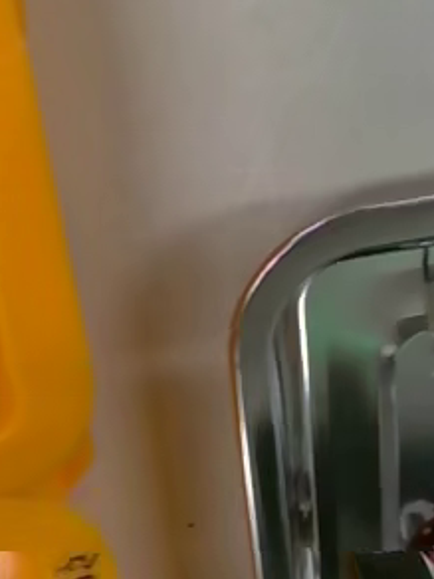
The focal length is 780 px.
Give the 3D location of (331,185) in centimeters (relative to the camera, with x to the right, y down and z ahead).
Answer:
(3.3, -3.1, 22.8)

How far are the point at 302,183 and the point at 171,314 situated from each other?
55 mm

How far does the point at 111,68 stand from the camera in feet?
0.663

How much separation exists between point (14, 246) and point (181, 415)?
0.395ft

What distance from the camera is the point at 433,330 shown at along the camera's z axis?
255 mm

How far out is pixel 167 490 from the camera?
0.265m

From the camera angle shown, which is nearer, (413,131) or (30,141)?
(30,141)

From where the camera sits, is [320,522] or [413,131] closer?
[413,131]

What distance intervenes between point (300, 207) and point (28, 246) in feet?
0.340

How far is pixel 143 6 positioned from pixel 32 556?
5.36 inches

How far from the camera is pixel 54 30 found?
0.195 m

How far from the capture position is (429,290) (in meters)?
0.248

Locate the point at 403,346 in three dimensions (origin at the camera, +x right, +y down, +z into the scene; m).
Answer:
(0.059, 0.017, 0.255)

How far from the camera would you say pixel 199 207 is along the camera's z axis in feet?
0.733

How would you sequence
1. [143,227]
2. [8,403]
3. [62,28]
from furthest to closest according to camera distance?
[143,227]
[62,28]
[8,403]

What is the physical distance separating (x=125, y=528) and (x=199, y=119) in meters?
0.141

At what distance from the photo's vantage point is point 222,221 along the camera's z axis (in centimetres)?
22.7

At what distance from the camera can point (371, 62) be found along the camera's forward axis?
21.4cm

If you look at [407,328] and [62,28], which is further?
[407,328]

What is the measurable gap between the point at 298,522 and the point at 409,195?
0.382 ft

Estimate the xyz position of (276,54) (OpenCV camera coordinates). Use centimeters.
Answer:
(1.6, -6.4, 20.8)

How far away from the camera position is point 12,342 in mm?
154

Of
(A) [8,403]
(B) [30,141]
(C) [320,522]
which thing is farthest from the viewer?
(C) [320,522]
